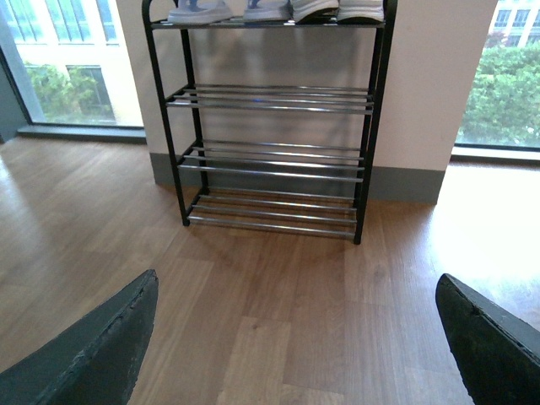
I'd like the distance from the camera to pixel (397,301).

Approx. 75.7 centimetres

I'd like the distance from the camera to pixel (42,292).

Approx. 82.6 centimetres

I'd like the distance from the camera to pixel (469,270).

Approx. 82.6 centimetres

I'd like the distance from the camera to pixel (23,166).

Approx. 136.8 centimetres

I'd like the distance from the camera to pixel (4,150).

Approx. 149.3 centimetres

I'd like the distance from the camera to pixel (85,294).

Approx. 81.0 centimetres

